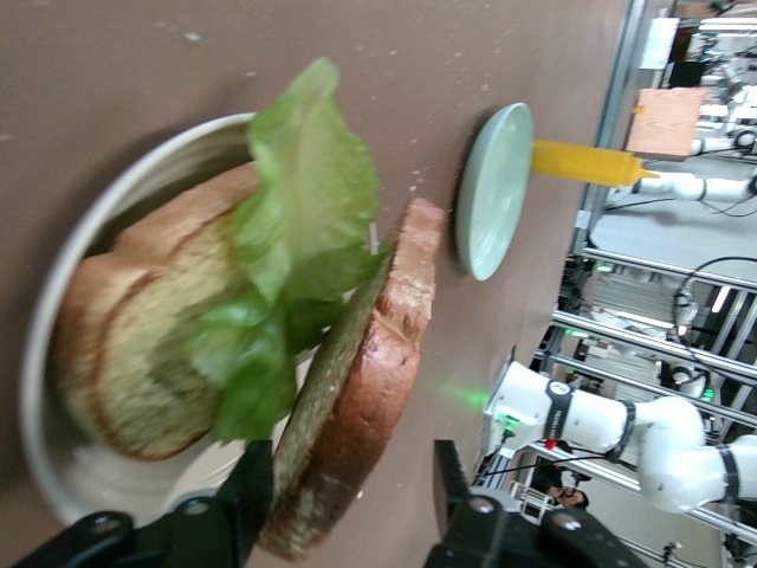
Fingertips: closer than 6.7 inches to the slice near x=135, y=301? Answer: yes
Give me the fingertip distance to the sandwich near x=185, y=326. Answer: 0.08 metres
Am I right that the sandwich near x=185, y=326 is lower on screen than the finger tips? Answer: no
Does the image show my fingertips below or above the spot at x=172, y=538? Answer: above
